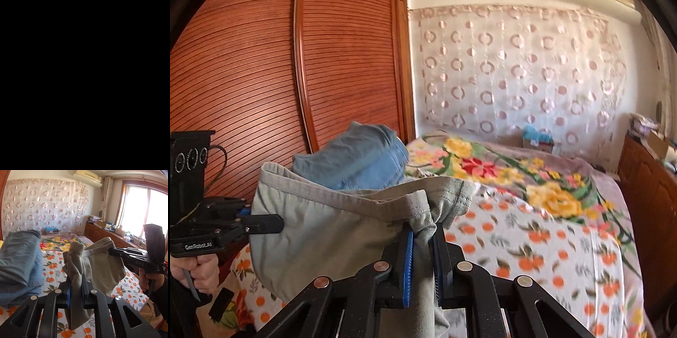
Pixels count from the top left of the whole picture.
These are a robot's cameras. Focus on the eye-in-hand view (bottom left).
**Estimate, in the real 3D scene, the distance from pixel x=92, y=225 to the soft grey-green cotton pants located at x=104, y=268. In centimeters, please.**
211.9 centimeters or so.

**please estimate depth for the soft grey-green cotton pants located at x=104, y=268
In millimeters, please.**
Roughly 171 millimeters from the viewpoint.

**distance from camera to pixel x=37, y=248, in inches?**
Roughly 9.0 inches.

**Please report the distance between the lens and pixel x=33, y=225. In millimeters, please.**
Maybe 1580 millimeters.

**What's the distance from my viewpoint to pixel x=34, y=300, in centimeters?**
The depth is 5.5 centimeters.

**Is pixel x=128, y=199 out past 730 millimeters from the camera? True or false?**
true

